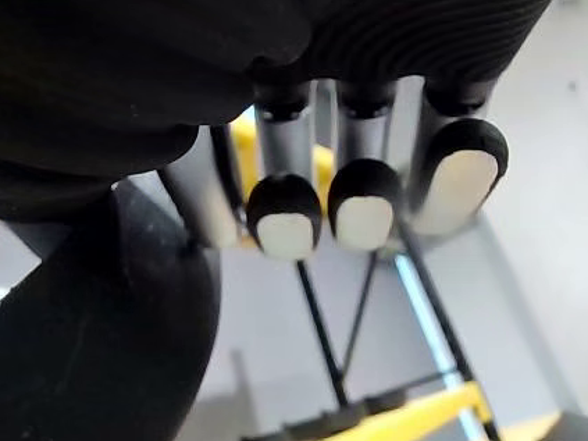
Depth to pixel x=449, y=162, please. (in cm) Roughly is fine. Answer in JSON.
Answer:
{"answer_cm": 10}
Depth to pixel x=442, y=166, please. (in cm) Roughly is fine. Answer in JSON.
Answer:
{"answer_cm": 10}
Depth to pixel x=540, y=6, please. (in cm) Roughly is fine. Answer in JSON.
Answer:
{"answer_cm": 7}
Depth to pixel x=114, y=142, please. (in cm) Roughly is fine. Answer in JSON.
Answer:
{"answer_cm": 6}
Depth to pixel x=167, y=394, please. (in cm) Roughly is fine. Answer in JSON.
Answer:
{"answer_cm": 11}
Depth to pixel x=387, y=61, please. (in cm) Roughly is fine. Answer in JSON.
Answer:
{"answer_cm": 8}
Pixel x=364, y=231 is how far from the camera? (in cm) Roughly is fine. Answer in JSON.
Answer:
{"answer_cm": 12}
